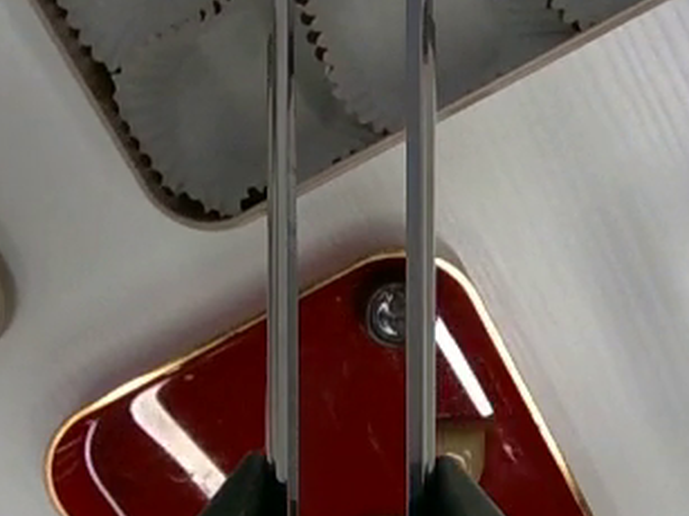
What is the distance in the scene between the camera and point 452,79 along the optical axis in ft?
0.958

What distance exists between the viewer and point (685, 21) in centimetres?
29.2

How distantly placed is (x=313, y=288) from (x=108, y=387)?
87 millimetres

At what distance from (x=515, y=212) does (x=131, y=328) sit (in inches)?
5.56

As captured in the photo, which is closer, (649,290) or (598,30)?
(598,30)

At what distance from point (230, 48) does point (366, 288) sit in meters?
0.089

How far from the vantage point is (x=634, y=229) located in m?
0.305

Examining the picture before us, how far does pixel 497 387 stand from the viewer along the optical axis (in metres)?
0.313

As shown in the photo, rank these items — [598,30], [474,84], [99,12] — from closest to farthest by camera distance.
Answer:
[598,30]
[99,12]
[474,84]

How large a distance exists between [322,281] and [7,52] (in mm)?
126

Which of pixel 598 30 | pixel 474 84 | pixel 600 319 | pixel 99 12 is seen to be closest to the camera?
pixel 598 30

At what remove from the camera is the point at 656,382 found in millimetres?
316

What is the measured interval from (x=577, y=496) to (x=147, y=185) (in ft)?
0.641

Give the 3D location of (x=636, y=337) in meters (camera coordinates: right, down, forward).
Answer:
(0.105, 0.029, 0.313)

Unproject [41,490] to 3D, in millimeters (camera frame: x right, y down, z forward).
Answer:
(-116, 88, 330)

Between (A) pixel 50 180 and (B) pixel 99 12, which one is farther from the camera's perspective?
(A) pixel 50 180

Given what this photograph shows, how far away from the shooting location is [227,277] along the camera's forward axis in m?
0.312

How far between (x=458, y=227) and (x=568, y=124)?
50 millimetres

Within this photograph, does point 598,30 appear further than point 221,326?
No

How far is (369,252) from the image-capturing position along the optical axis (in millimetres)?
308

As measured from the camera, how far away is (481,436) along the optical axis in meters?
0.315

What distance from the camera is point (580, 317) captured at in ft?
1.024

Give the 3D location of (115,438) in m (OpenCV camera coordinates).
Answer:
(-0.085, 0.067, 0.323)
